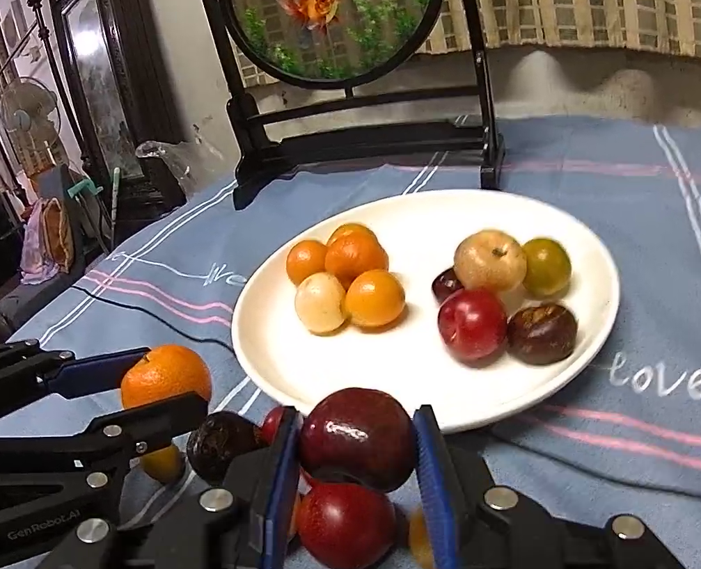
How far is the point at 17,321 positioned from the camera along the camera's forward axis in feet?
4.889

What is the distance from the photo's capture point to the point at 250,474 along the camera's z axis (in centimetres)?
8.5

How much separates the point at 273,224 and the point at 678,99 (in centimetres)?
99.0

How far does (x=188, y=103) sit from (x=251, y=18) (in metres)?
1.224

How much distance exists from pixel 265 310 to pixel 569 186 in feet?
1.035

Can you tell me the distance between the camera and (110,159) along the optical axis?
1.626m

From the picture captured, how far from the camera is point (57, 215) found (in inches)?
64.34

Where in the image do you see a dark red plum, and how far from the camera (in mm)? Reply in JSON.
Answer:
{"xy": [356, 437], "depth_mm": 100}

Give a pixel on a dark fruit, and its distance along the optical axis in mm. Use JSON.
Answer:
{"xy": [221, 444], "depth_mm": 211}

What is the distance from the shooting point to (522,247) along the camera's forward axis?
24.9 cm

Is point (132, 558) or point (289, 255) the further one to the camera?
point (289, 255)

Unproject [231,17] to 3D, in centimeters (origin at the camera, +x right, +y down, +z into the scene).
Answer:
(-16.2, -36.5, 48.3)

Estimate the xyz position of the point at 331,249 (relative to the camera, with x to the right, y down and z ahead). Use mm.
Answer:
(-13, -25, 298)

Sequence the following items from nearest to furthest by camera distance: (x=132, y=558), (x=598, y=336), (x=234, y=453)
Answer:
(x=132, y=558), (x=598, y=336), (x=234, y=453)

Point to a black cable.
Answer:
(143, 309)

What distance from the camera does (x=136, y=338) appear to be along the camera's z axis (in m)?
0.353

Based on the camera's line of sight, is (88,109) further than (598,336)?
Yes

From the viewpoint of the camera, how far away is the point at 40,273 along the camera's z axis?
171.4cm

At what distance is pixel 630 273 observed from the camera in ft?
0.851

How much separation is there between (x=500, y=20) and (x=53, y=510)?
1.093 m
